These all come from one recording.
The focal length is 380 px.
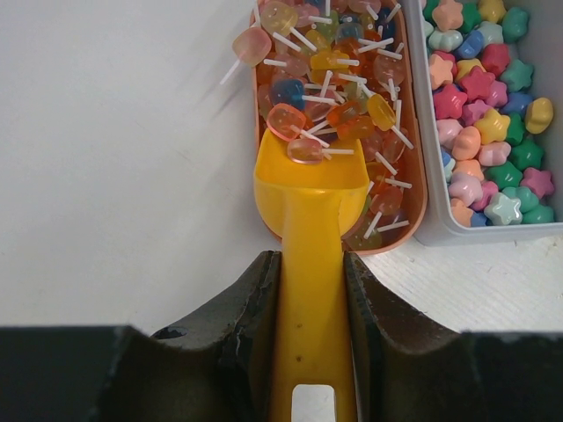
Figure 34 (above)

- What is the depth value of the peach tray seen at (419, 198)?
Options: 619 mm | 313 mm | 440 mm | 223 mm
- 223 mm
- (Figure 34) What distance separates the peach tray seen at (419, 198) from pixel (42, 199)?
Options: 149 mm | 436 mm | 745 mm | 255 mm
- 255 mm
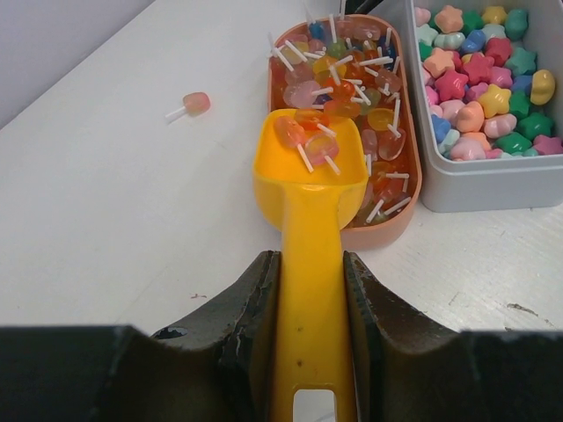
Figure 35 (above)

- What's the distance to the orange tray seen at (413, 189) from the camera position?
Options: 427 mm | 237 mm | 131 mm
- 237 mm
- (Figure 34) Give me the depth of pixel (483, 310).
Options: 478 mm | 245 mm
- 245 mm
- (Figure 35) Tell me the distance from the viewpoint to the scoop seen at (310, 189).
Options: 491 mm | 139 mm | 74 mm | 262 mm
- 139 mm
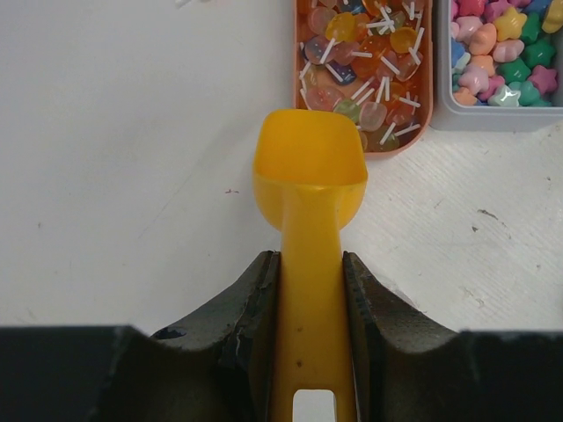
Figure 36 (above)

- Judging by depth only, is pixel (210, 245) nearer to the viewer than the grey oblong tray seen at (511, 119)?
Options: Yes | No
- No
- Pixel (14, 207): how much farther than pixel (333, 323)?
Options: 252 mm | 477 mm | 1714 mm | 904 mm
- 252 mm
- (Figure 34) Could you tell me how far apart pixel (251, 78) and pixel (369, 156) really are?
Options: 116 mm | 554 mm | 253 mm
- 116 mm
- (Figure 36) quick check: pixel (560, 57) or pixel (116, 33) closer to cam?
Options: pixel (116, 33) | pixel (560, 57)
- pixel (560, 57)
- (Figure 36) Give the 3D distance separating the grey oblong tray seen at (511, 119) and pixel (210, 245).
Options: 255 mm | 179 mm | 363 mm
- 255 mm
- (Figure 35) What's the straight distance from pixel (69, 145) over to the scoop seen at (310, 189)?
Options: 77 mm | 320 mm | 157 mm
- 320 mm
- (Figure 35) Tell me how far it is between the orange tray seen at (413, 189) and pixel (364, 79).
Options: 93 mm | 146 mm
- 93 mm
